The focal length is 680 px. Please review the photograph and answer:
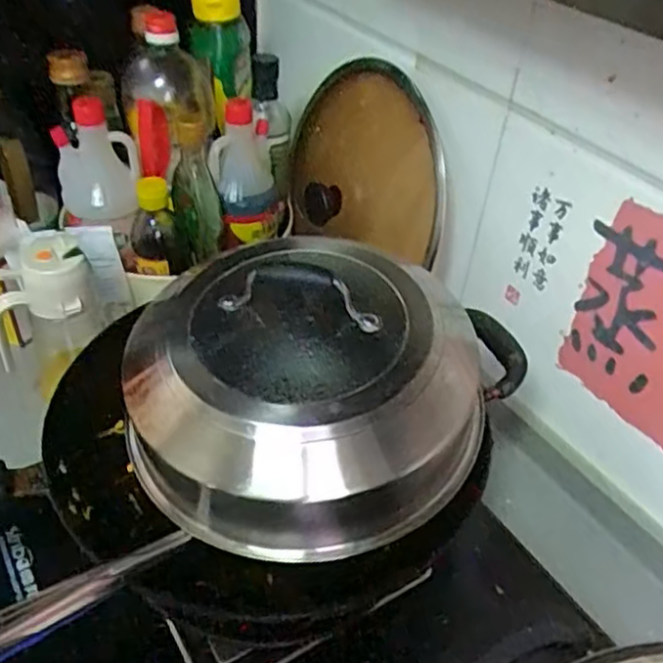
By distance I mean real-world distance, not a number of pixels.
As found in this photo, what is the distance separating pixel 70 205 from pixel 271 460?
482 millimetres

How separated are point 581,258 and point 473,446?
0.723 ft

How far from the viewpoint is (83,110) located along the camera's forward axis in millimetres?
661

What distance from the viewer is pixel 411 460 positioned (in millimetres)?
423

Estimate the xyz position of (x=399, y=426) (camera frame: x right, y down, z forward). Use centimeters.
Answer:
(4.2, 5.9, 42.4)

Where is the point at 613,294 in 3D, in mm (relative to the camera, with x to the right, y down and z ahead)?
(239, -31, 580)

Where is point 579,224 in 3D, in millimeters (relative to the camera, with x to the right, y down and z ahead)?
(212, -92, 586)

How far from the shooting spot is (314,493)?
1.348 feet

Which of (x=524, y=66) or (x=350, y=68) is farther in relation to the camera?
(x=350, y=68)

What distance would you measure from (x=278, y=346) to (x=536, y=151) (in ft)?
0.994

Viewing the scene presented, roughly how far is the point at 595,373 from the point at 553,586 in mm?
191

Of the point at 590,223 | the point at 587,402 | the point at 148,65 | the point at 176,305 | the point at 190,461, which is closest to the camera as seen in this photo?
the point at 190,461

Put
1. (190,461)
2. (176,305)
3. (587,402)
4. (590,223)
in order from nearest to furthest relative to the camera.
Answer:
(190,461) → (176,305) → (590,223) → (587,402)

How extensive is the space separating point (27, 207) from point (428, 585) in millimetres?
618

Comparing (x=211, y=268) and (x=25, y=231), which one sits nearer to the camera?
(x=211, y=268)

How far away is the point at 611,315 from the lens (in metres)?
0.588

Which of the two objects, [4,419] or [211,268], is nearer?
[211,268]

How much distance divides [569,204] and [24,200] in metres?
0.606

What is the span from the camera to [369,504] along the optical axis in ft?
1.433

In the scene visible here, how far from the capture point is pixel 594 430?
64.4 cm

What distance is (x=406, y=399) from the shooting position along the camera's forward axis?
43.2 centimetres

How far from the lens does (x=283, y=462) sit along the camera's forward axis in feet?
1.357

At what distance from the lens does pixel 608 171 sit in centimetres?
54.2
